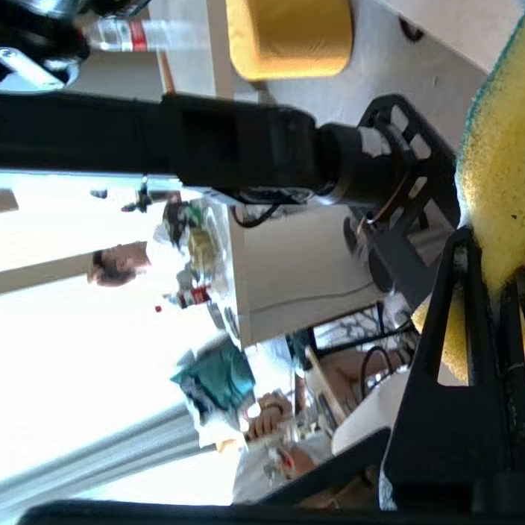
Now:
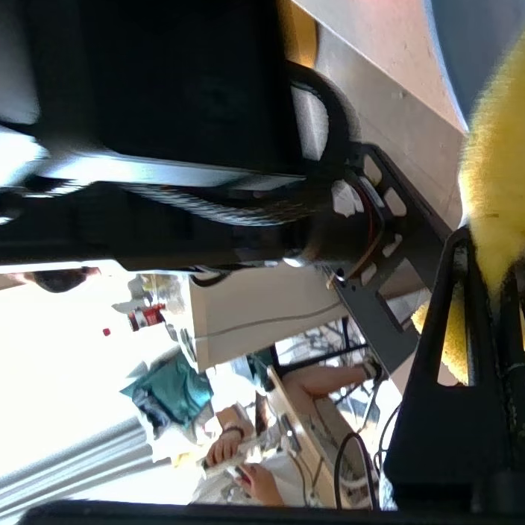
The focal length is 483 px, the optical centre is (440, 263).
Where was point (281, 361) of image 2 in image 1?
[318, 343]
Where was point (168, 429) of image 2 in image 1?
[213, 416]
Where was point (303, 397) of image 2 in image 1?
[340, 380]
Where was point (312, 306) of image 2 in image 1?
[346, 285]
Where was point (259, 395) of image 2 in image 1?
[297, 377]
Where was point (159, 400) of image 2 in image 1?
[205, 387]
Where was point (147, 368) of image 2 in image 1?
[193, 357]
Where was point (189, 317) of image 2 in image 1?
[233, 294]
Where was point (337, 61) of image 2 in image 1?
[372, 53]
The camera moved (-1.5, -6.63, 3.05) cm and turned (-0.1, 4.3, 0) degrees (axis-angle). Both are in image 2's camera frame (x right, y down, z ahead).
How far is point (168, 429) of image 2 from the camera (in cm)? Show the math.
Same point in image 1: (213, 416)
Lens distortion: small
Without the rotation = (213, 416) rotated by (0.1, -4.3, 0) degrees = (167, 421)
Shift in y = 421 - 429 = -8 px, too small to triangulate
Depth ≈ 409.2 cm
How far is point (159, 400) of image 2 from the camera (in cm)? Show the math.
Same point in image 1: (205, 387)
Lens distortion: small
Without the rotation = (205, 387) rotated by (0.1, -4.3, 0) degrees = (159, 391)
Shift in y = 391 - 400 = -9 px, too small to triangulate
Depth ≈ 396.7 cm
